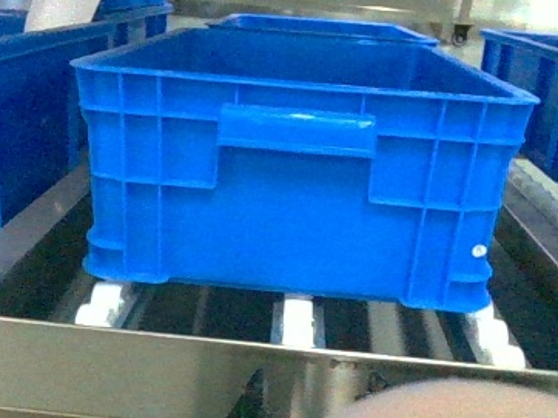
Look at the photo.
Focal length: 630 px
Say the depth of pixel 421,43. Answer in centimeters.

82.6 centimeters

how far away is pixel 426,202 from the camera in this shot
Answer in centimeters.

42.9 centimeters

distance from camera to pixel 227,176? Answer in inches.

17.0 inches

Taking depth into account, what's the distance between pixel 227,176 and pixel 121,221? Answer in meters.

0.086 meters

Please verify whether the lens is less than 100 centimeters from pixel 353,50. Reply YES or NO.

YES

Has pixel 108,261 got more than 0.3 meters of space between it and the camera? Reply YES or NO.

YES

